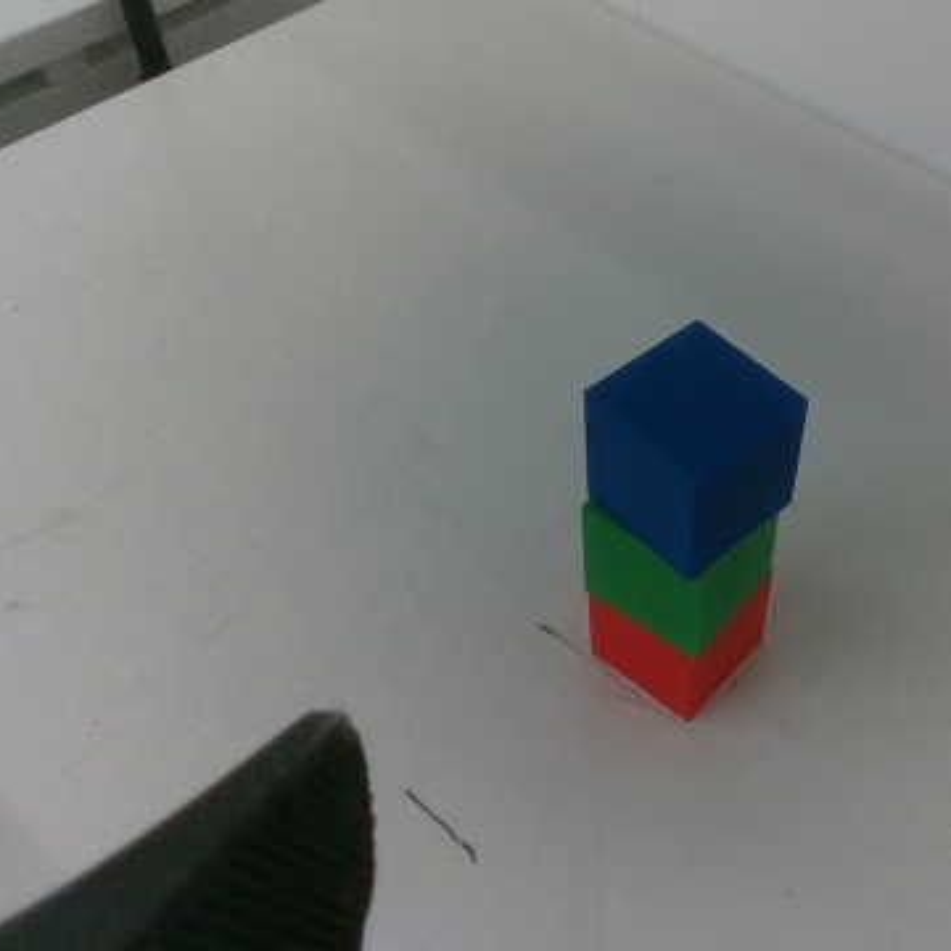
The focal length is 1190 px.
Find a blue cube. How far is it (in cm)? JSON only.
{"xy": [693, 418], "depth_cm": 34.7}
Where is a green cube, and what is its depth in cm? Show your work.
Location: (677, 606)
Edges: (585, 575), (754, 587)
Size in the image = √((754 − 585)² + (587 − 575)²) = 169 px
True size ≈ 6.0 cm
Distance = focal length × true size / size in the image = 1190 × 6.0 / 169 = 42.2 cm
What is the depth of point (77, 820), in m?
0.42
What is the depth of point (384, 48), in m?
0.77
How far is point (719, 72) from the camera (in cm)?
76.8
